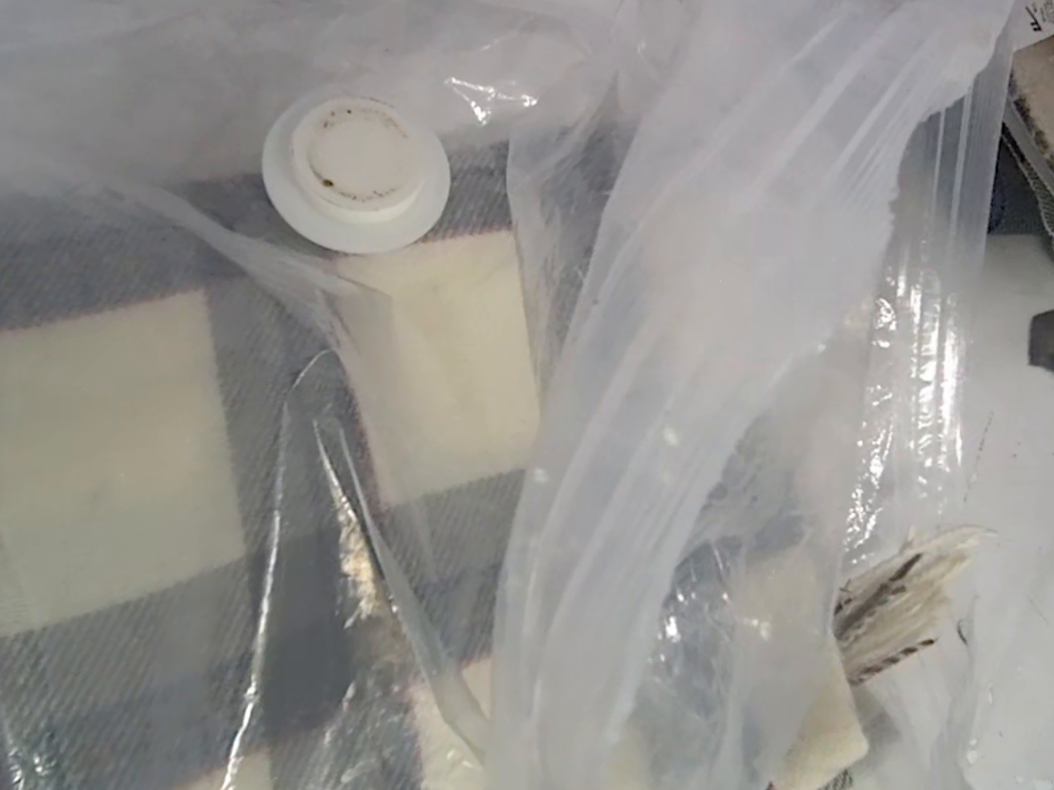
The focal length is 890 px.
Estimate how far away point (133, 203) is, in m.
0.325
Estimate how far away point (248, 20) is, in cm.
36.4
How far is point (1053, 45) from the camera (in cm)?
42.9
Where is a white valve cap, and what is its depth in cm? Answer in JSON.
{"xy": [357, 165], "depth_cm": 33.2}
